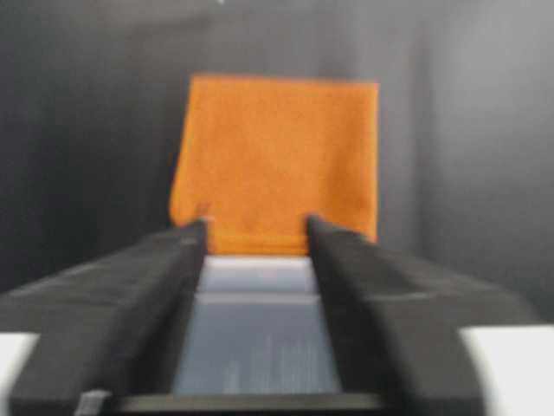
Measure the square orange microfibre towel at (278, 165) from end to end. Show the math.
True size ≈ 16.2 cm
Opposite edges: (177, 164), (376, 167)
Size in the image = √((376 - 177)² + (167 - 164)²) = 199 px
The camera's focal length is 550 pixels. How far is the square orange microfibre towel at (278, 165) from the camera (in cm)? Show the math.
Distance = focal length × true size / size in the image = 550 × 16.2 / 199 = 44.8 cm
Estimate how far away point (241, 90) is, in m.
0.472
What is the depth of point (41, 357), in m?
0.088
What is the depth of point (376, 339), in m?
0.102
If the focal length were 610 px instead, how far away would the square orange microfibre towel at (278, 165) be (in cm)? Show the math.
Distance = focal length × true size / size in the image = 610 × 16.2 / 199 = 49.7 cm
